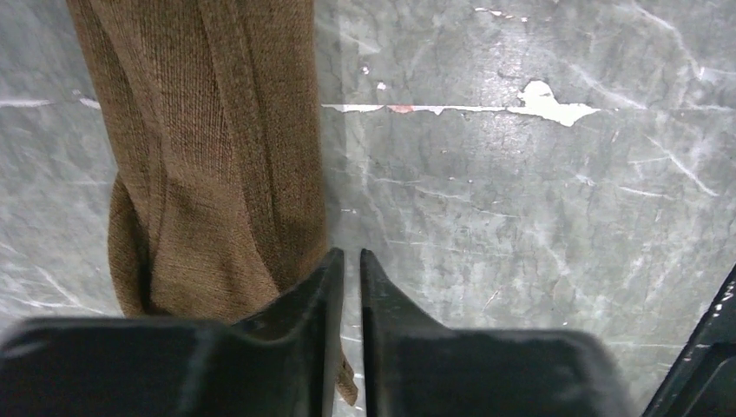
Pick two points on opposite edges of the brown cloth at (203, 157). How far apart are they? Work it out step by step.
Actual size: about 8.1 cm
Edge pixels: (117, 163), (318, 151)
Size in pixels = sqrt((318 - 117)^2 + (163 - 151)^2) = 201 px
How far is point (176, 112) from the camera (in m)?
0.127
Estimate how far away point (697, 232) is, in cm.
18.9
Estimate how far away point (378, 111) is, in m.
0.156
